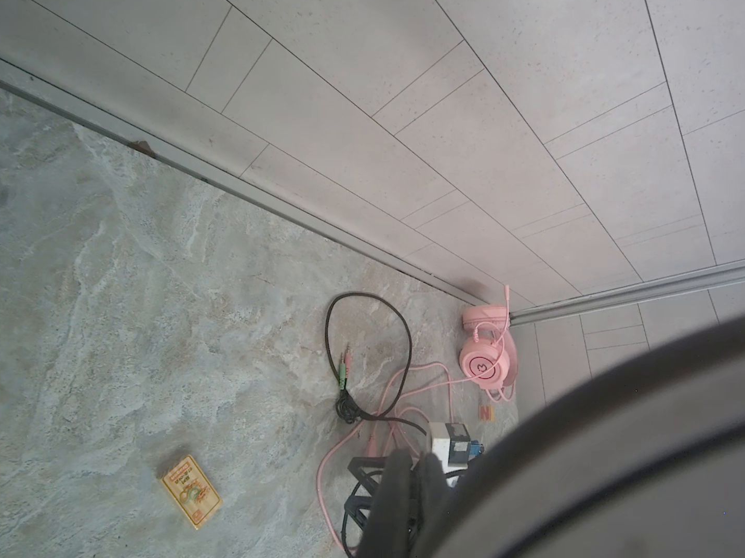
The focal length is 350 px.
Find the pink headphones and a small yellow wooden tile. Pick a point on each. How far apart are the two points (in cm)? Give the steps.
Pink headphones: at (489, 355), depth: about 68.6 cm
Small yellow wooden tile: at (194, 494), depth: about 33.8 cm
Difference across the image: about 36.8 cm
Depth difference = 68.6 - 33.8 = 34.8 cm
Straight-line distance = sqrt(difference across the image^2 + depth difference^2) = sqrt(36.8^2 + 34.8^2) = 50.6 cm
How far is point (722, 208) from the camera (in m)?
0.551
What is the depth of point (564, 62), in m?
0.345
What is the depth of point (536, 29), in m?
0.317
